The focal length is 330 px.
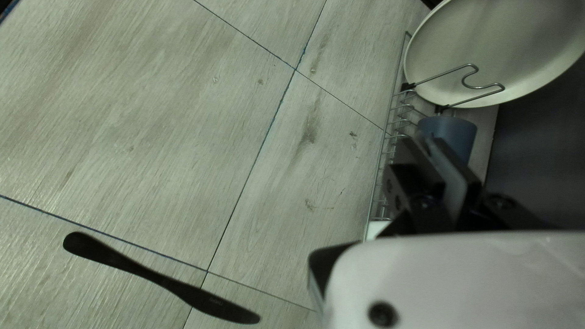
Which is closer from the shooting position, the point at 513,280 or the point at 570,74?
the point at 513,280

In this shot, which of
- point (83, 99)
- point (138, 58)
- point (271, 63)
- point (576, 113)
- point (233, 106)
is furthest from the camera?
point (576, 113)

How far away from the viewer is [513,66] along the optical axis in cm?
54.5

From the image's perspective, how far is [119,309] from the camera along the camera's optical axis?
35.1 centimetres

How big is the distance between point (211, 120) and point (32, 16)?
0.213 m

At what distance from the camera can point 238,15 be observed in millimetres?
458

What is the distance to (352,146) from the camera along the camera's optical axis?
0.524 m

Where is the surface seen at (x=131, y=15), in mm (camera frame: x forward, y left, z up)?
(392, 187, 175)

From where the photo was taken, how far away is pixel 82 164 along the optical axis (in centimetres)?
35.1

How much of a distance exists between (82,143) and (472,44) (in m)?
0.569

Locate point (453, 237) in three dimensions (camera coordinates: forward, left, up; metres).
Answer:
(0.085, -0.043, -0.020)

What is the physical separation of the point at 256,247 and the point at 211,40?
279mm

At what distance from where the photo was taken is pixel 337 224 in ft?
1.613

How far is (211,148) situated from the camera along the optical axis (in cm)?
41.8

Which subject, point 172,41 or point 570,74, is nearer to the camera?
point 172,41

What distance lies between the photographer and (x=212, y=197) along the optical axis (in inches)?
16.18

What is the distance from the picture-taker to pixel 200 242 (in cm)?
39.7

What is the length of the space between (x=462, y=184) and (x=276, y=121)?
35.9cm

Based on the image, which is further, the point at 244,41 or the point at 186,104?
the point at 244,41

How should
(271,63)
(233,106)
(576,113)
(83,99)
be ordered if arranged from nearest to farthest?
(83,99)
(233,106)
(271,63)
(576,113)

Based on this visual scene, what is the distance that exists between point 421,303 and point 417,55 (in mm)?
555

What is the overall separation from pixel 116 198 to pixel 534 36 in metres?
0.623

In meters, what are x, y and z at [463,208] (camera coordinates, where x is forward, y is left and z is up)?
(0.123, -0.065, -0.017)
